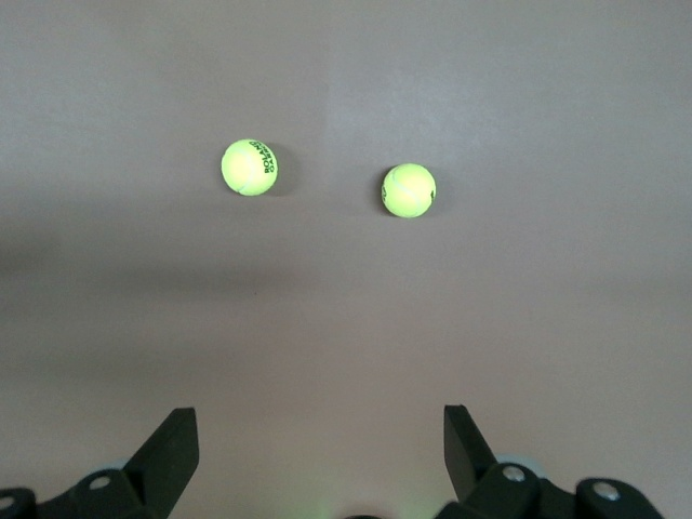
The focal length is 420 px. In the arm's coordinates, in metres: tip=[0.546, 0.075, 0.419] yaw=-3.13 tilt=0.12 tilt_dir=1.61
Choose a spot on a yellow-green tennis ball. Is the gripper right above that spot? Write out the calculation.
Yellow-green tennis ball: pixel (249, 162)
Going straight down, the gripper lands at: (336, 232)
Offset right in the picture ≈ -0.099 m
Offset up in the picture ≈ 0.095 m
Picture right, in the arm's axes = (cos(yaw), sin(yaw)) = (cos(-3.13), sin(-3.13)) = (-1.000, -0.012)
Picture up, in the arm's axes = (-sin(yaw), cos(yaw)) = (0.012, -1.000)
Move = offset right × picture right + offset up × picture up = -0.099 × (-1.000, -0.012) + 0.095 × (0.012, -1.000) = (0.100, -0.094) m
Goal = tip + move = (0.546, 0.075) + (0.100, -0.094) = (0.646, -0.019) m
Distance to move = √(0.100² + (-0.094)²) = 0.137 m
Lined up (within 0.02 m)? 0.137 ≥ 0.02, so no
